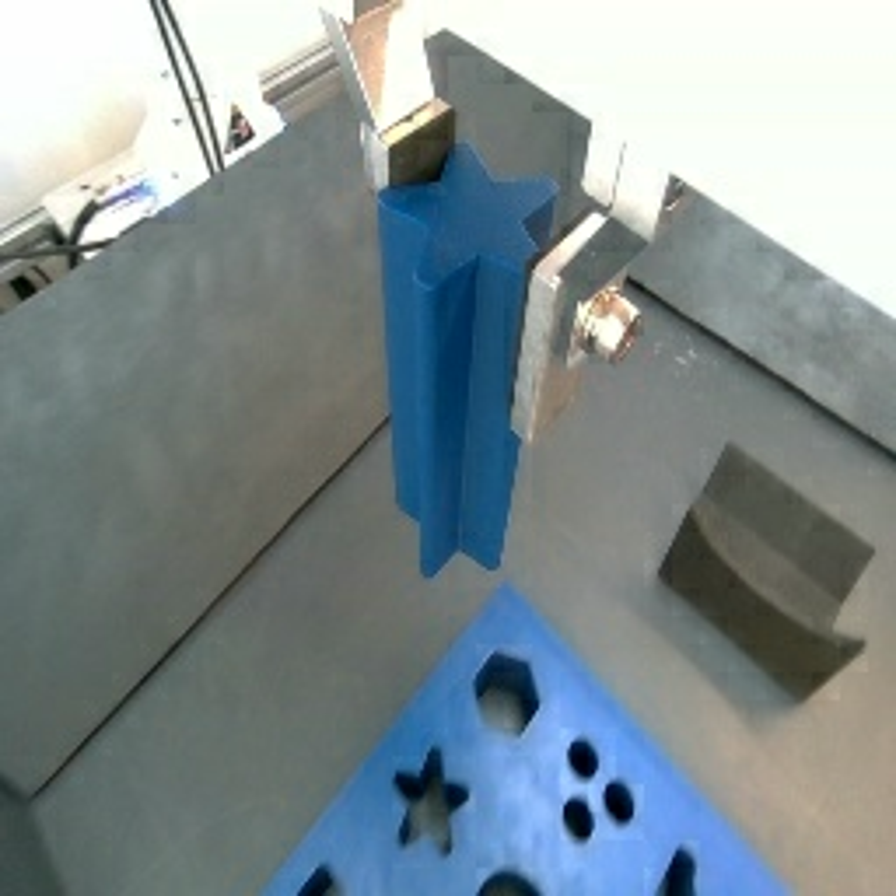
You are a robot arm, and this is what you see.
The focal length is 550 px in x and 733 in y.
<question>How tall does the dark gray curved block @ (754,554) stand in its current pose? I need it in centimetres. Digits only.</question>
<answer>6.4</answer>
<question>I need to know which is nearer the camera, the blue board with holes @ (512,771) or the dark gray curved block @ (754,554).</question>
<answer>blue board with holes</answer>
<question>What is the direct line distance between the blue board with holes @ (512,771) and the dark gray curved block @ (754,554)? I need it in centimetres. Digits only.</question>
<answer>26.0</answer>
